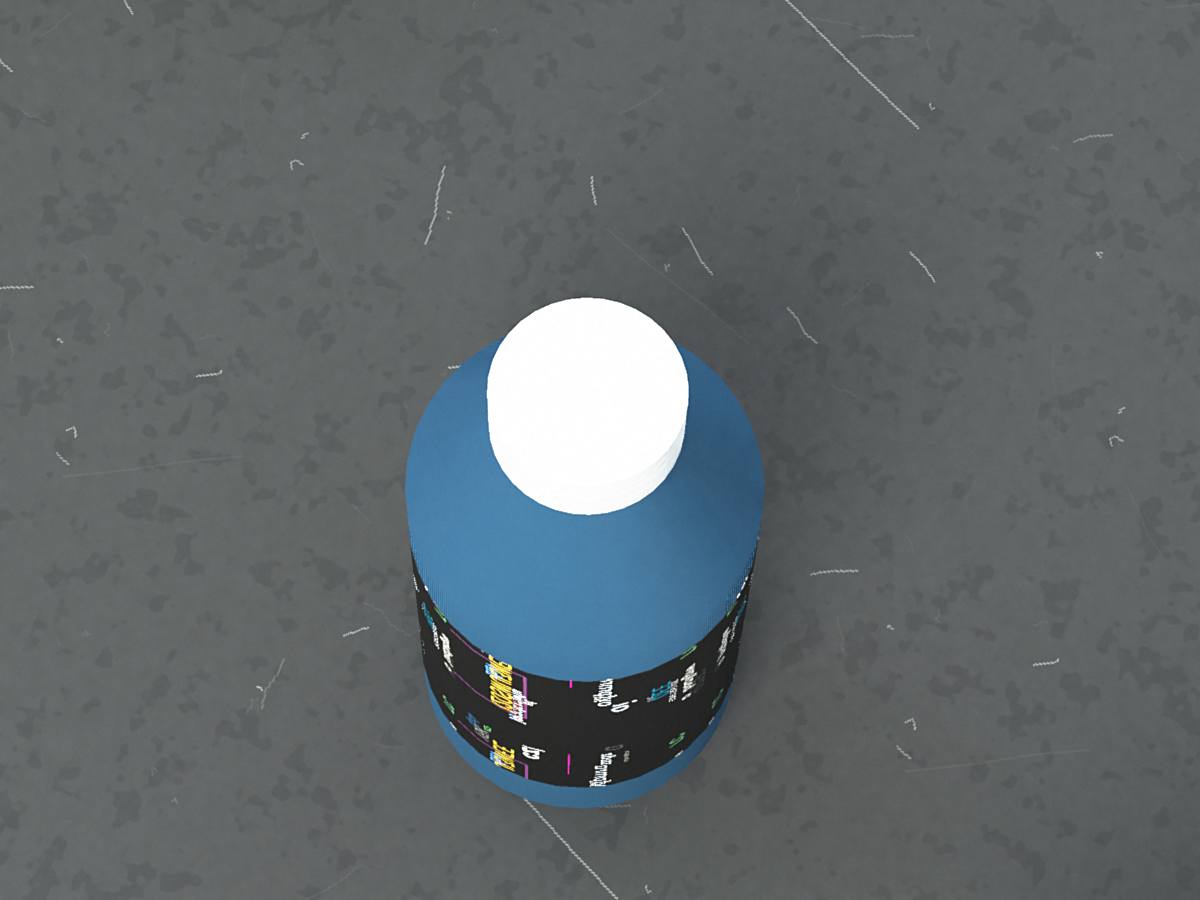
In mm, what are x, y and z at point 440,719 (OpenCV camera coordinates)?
(-29, 49, 641)

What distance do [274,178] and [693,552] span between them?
17.2 centimetres

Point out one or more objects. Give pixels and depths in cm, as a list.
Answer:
- bottle [582,553]: 53.8 cm

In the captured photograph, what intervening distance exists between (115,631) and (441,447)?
4.81 inches

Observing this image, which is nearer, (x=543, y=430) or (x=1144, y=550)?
(x=543, y=430)

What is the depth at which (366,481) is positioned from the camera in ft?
2.170

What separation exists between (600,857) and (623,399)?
0.141 m

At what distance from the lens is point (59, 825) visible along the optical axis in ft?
2.091

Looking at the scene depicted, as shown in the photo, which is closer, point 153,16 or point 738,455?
point 738,455

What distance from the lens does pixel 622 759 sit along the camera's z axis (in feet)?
2.007

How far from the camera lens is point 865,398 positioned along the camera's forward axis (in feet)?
2.194

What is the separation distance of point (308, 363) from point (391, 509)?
3.4 cm

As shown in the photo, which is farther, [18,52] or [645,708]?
[18,52]

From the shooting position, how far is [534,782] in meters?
0.628

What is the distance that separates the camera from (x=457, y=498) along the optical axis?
21.52 inches

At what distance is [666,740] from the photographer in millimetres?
612

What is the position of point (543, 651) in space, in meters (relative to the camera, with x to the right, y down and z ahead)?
(-0.009, 0.032, 0.552)

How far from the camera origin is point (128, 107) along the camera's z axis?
68.8 centimetres
